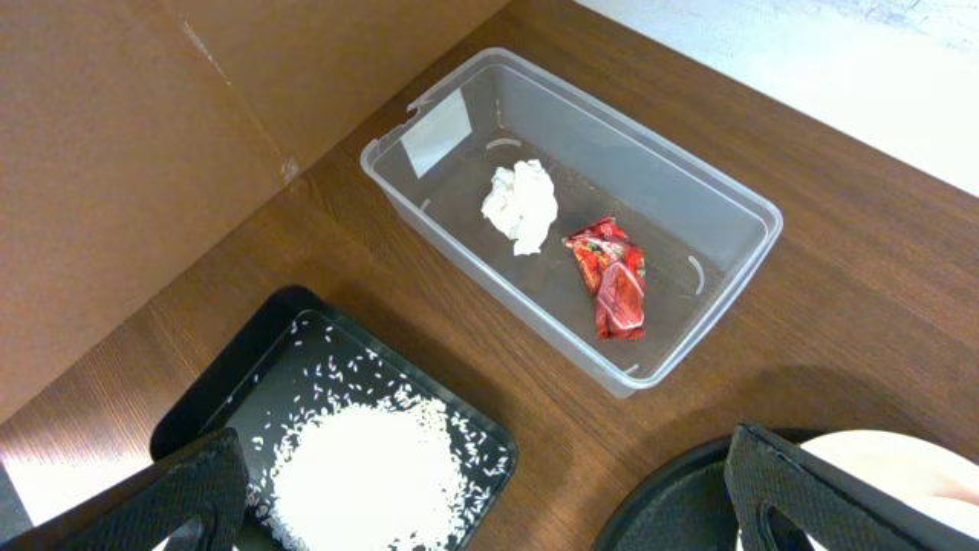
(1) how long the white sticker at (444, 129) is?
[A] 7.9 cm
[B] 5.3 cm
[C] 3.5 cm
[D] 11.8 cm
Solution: [A]
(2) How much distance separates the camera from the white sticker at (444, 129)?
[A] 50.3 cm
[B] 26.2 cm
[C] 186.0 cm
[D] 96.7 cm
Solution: [A]
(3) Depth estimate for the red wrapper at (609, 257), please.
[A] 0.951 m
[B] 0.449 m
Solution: [B]
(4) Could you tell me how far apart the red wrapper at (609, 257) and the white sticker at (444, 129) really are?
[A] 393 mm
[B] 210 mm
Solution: [B]
